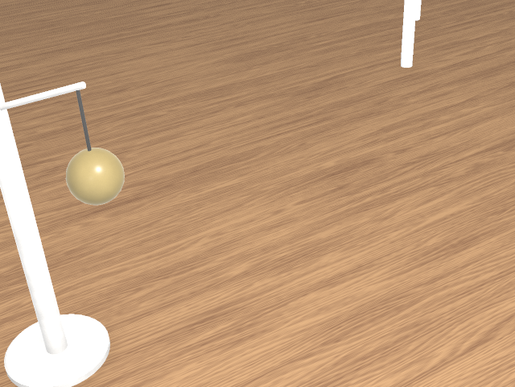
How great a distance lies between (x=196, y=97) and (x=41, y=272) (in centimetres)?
84.0

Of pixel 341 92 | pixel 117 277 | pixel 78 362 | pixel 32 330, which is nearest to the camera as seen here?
pixel 78 362

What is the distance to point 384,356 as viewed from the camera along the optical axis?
0.84 metres

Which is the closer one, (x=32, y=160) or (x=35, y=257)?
(x=35, y=257)

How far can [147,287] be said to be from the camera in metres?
0.98

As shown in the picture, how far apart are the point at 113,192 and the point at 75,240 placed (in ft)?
1.50

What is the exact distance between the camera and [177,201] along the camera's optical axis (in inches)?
46.27

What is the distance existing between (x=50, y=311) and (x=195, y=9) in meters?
1.55

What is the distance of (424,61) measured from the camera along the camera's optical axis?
1.69m

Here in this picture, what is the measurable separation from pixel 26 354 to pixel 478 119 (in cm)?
97.8

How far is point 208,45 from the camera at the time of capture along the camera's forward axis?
1875mm

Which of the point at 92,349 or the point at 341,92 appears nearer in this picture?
the point at 92,349

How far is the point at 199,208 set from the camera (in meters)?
1.15

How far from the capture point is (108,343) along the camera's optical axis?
0.87 meters

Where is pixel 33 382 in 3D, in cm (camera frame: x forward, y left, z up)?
(81.1, 26.6, -22.4)

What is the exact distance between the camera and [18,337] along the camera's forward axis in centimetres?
88.0

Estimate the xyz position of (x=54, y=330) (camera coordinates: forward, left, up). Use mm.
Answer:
(833, 247, -166)
